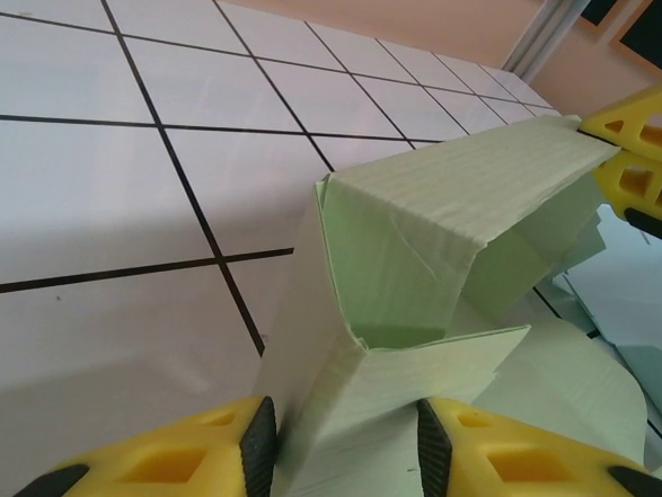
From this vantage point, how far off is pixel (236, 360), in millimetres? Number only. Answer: 173
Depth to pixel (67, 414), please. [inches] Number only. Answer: 5.4
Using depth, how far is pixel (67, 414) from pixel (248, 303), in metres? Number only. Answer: 0.077
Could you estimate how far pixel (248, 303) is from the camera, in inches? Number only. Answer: 7.6
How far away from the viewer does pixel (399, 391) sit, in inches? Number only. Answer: 3.2
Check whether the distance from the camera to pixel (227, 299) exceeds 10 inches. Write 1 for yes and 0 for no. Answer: 0
